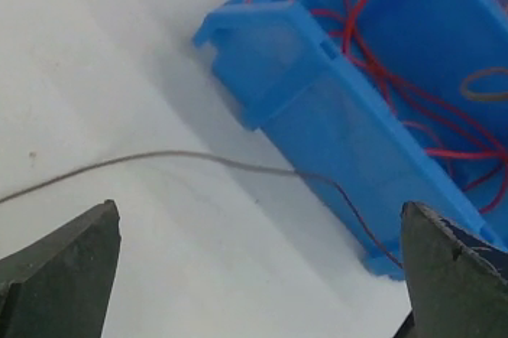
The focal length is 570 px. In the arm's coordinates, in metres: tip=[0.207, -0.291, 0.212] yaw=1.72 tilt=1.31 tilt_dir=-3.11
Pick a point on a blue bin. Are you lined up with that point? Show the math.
Blue bin: at (430, 23)
Spot straight below the gripper: (108, 312)
Offset right in the picture ≈ 0.201 m
Offset up in the picture ≈ 0.211 m
Picture right, in the arm's axes = (cos(yaw), sin(yaw)) = (cos(1.72), sin(1.72)) = (-0.149, 0.989)
Picture up, in the arm's axes = (-sin(yaw), cos(yaw)) = (-0.989, -0.149)
Move = offset right × picture right + offset up × picture up = 0.201 × (-0.149, 0.989) + 0.211 × (-0.989, -0.149) = (-0.239, 0.167) m
New position = tip + move = (0.207, -0.291) + (-0.239, 0.167) = (-0.032, -0.124) m
Distance to move = √((-0.239)² + 0.167²) = 0.292 m
Lined up (within 0.02 m)? 0.292 ≥ 0.02, so no
